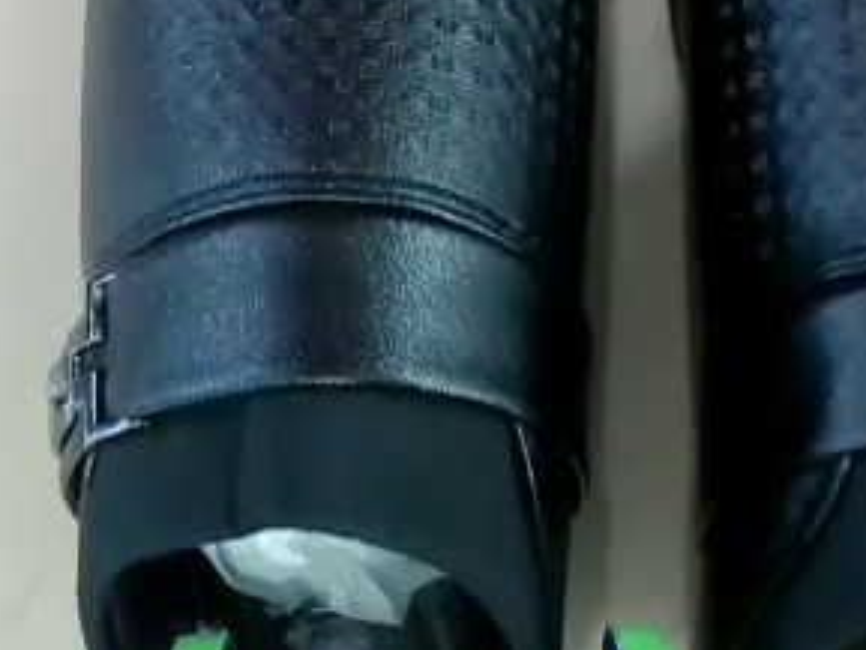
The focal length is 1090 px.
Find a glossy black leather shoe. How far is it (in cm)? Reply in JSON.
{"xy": [331, 342], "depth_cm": 12.2}
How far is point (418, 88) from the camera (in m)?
0.135
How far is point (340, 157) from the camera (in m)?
0.132
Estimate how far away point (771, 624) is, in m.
0.131
